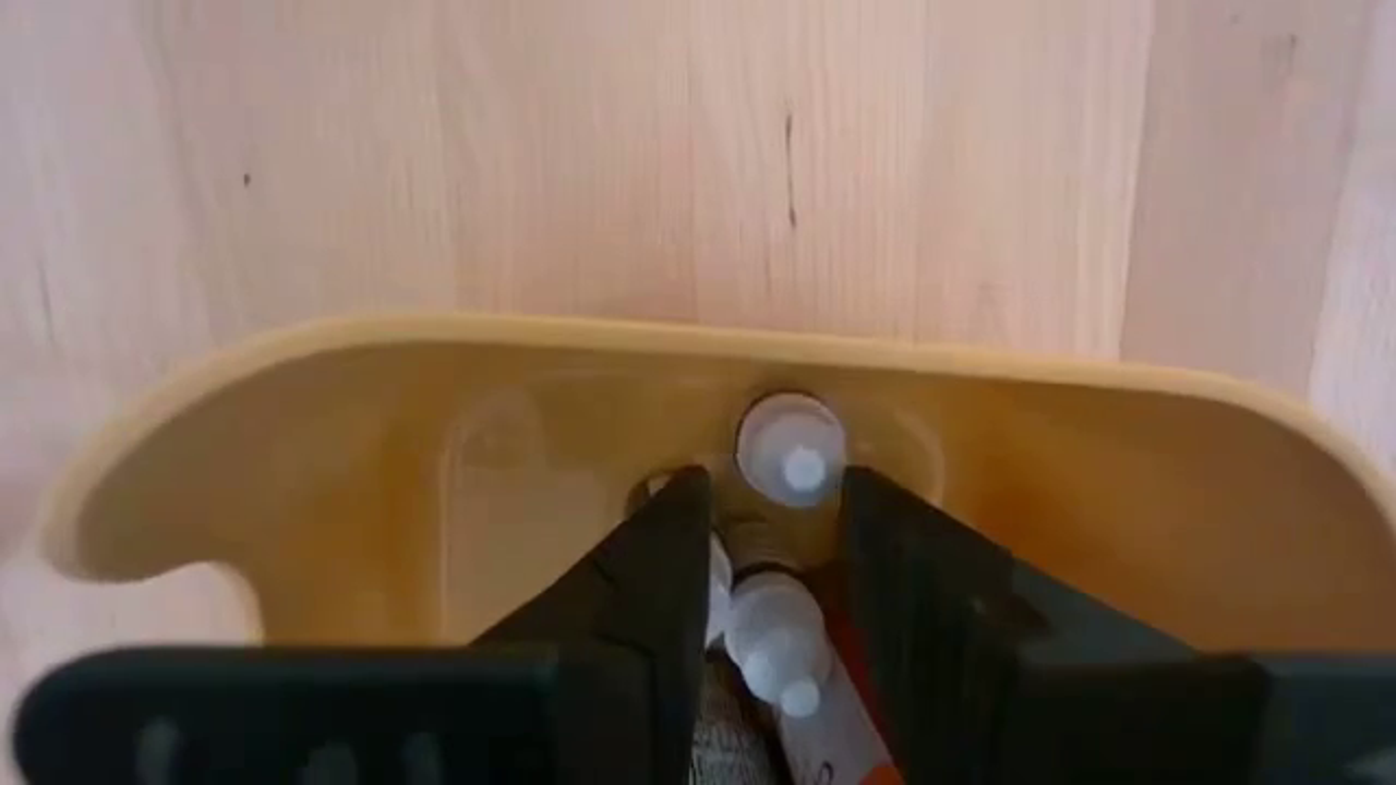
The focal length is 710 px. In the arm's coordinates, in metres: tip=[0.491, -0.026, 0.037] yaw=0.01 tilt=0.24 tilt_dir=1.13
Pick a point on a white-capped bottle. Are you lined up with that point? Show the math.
White-capped bottle: pixel (768, 624)
Spot straight below the gripper: (733, 461)
Error right in the image: about 0.001 m
Error up in the image: about -0.018 m
Image right, in the arm's axes = (cos(yaw), sin(yaw)) = (cos(0.01), sin(0.01)) = (1.000, 0.010)
Image up, in the arm's axes = (-sin(yaw), cos(yaw)) = (-0.010, 1.000)
Move = error right * image right + error up * image up = 0.001 * (1.000, 0.010) + (-0.018) * (-0.010, 1.000) = (0.001, -0.018) m
Goal = tip + move = (0.491, -0.026) + (0.001, -0.018) = (0.492, -0.044) m
Distance to move = sqrt(0.001^2 + (-0.018)^2) = 0.018 m
Lined up (within 0.02 m)? 0.018 < 0.02, so yes
